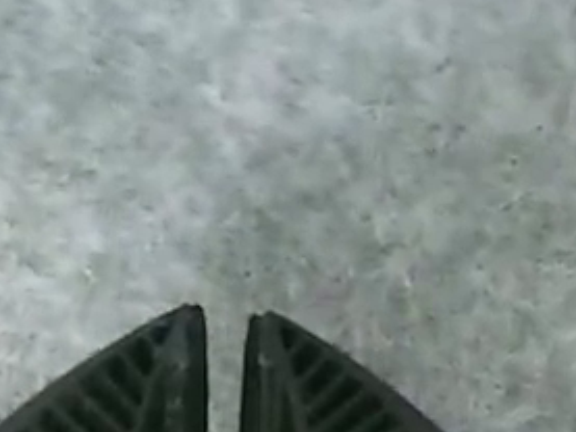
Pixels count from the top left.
Is point (402, 318) more than 20cm from where the picture was taken?
(A) Yes
(B) No
Answer: B
What's the z-distance of point (238, 229) from the camera?
(A) 13.2cm
(B) 9.0cm
(C) 19.4cm
Answer: A
Quick one: depth of point (502, 21)?
(A) 6.7cm
(B) 3.5cm
(C) 13.0cm
Answer: C
I'd like the distance from the camera to point (1, 416).
(A) 13.4cm
(B) 8.9cm
(C) 5.9cm
(D) 20.1cm
Answer: A
Quick one: depth of point (246, 21)?
(A) 6.3cm
(B) 12.7cm
(C) 25.6cm
Answer: B
Depth to point (196, 144), please.
(A) 5.7cm
(B) 13.0cm
(C) 8.6cm
Answer: B
I need to know: is point (350, 258) over 29cm from the camera?
(A) Yes
(B) No
Answer: B
Point (1, 416) is how far from point (196, 144)?
(A) 26.9cm
(B) 8.5cm
(C) 4.8cm
(D) 15.1cm
Answer: C
